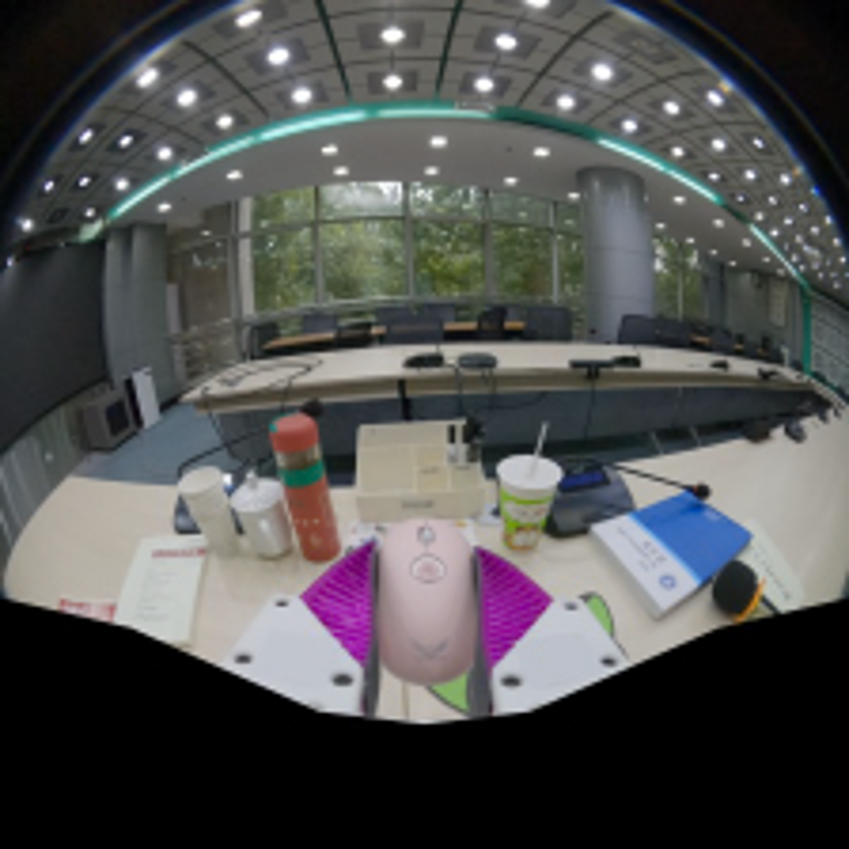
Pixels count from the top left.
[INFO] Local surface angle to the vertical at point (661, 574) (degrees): 88
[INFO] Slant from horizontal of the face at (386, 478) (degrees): 45
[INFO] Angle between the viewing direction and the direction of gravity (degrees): 68
